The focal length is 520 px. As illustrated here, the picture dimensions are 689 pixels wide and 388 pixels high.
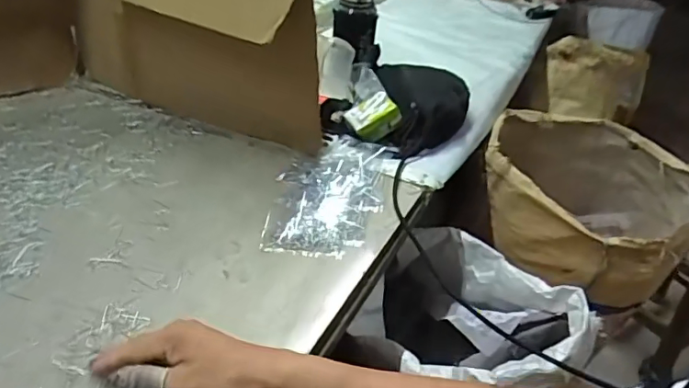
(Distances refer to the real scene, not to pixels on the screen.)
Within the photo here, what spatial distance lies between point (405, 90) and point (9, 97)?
0.685m

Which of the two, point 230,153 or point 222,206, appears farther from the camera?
point 230,153

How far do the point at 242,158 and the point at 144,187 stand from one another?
146mm

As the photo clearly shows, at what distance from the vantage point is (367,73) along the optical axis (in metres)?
0.852

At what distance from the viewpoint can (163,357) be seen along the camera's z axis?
39.6 cm

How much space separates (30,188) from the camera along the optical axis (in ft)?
2.245

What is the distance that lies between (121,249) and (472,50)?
100.6 cm

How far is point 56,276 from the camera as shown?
1.809 ft

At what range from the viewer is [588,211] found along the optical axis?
3.677ft

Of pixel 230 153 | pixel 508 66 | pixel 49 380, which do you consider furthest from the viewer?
pixel 508 66

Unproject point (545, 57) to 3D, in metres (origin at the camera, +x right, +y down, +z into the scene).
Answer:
(0.584, -0.397, 1.543)

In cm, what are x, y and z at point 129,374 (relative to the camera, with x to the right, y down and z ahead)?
(-16.3, 13.7, 39.3)

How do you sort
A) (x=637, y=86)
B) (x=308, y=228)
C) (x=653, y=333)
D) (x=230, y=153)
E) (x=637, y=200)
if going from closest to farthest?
(x=308, y=228) < (x=230, y=153) < (x=637, y=200) < (x=653, y=333) < (x=637, y=86)

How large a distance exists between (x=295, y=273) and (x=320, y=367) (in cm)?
17.9

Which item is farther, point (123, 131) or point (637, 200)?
point (637, 200)

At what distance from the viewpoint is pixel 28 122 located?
837 millimetres

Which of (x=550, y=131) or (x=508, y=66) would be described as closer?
(x=550, y=131)

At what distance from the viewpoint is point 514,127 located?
41.90 inches

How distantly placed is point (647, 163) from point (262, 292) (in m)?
0.855

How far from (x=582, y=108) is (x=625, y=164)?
0.567 m

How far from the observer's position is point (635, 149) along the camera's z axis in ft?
3.429

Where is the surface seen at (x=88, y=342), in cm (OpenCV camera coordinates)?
(-24.0, 13.9, 48.3)

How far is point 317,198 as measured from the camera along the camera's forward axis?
67.0 cm
